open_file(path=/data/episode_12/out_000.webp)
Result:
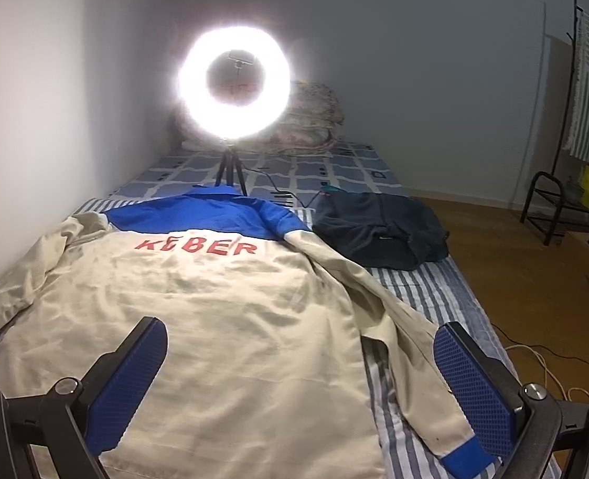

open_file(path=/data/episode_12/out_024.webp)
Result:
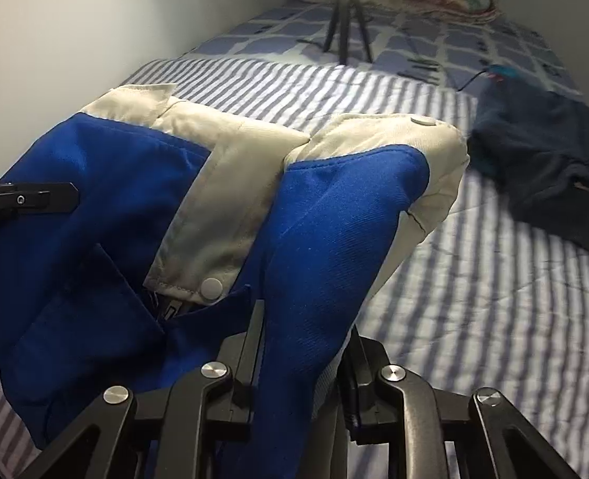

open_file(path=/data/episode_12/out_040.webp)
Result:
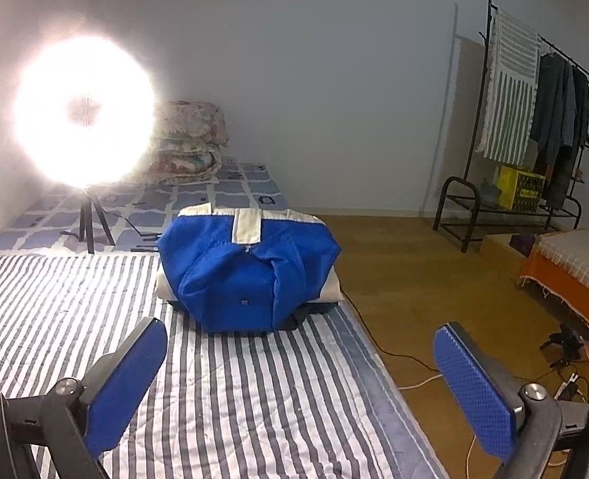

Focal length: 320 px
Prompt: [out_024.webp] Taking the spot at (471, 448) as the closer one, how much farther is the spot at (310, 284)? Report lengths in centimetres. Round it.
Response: 4

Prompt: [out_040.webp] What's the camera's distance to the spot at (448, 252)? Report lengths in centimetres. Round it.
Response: 159

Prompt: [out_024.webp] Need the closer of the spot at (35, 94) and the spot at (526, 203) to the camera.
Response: spot at (526, 203)

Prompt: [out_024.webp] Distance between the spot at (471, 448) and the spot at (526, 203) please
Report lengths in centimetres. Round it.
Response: 32

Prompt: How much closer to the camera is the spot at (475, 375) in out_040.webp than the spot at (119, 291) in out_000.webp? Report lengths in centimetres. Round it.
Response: 40

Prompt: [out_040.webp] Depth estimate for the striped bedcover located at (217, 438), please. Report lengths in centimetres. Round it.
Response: 32

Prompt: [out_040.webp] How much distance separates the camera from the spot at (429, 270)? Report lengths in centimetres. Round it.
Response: 139

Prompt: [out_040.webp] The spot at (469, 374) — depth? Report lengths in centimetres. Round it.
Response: 8

